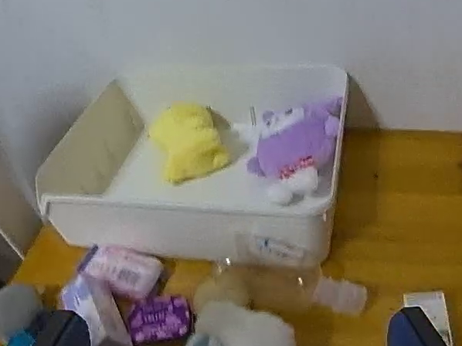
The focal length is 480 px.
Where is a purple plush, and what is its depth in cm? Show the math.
Location: (296, 147)
Edges: (259, 137), (334, 157)
Size in the image = √((334 - 259)² + (157 - 137)²) = 78 px
Real size ≈ 8.6 cm
Distance = focal length · real size / size in the image = 480 · 8.6 / 78 = 52.9 cm
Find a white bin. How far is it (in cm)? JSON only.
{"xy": [176, 216], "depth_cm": 45.5}
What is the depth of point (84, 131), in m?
0.57
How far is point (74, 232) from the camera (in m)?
0.51
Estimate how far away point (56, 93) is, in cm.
71.6
